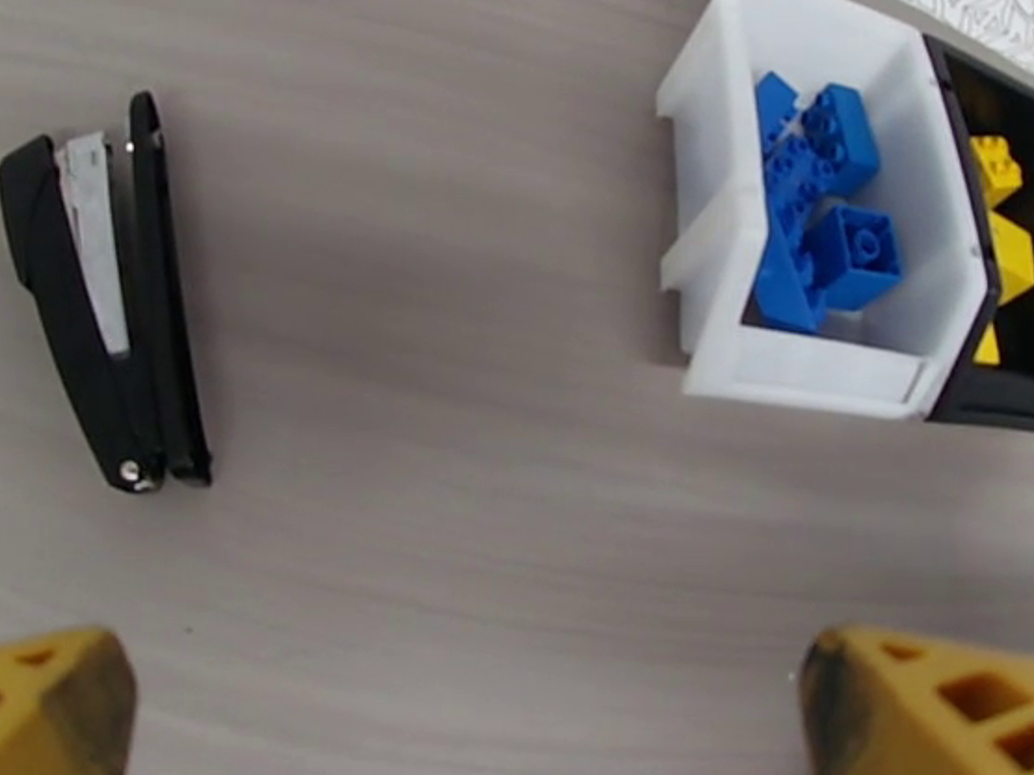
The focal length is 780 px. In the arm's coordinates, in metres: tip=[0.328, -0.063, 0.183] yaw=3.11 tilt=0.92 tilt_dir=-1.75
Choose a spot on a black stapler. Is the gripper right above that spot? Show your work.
Black stapler: pixel (110, 318)
Spot straight below the gripper: (364, 657)
Error right in the picture ≈ -0.095 m
Error up in the picture ≈ 0.107 m
Picture right, in the arm's axes = (cos(yaw), sin(yaw)) = (cos(3.11), sin(3.11)) = (-1.000, 0.032)
Picture up, in the arm's axes = (-sin(yaw), cos(yaw)) = (-0.032, -1.000)
Move = error right · picture right + error up · picture up = -0.095 · (-1.000, 0.032) + 0.107 · (-0.032, -1.000) = (0.092, -0.110) m
Target = tip + move = (0.328, -0.063) + (0.092, -0.110) = (0.420, -0.173) m
Distance to move = √(0.092² + (-0.110)²) = 0.143 m
Lined up (within 0.02 m)? 0.143 ≥ 0.02, so no
